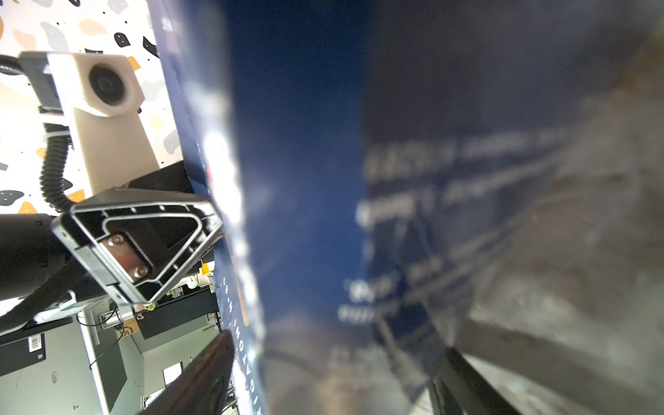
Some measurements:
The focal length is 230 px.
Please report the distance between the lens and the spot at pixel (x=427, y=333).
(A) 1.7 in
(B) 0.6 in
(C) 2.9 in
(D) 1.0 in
C
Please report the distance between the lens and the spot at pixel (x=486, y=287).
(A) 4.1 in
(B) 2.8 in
B
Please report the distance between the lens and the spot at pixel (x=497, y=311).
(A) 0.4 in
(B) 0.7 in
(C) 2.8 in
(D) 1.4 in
C
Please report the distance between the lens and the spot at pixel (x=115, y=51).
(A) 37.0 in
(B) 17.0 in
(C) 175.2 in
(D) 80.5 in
B
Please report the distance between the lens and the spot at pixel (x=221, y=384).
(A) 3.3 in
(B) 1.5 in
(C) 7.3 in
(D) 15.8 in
A
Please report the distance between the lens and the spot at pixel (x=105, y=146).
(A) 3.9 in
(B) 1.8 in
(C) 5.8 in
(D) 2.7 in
C
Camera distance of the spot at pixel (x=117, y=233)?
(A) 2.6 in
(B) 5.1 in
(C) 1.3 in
B
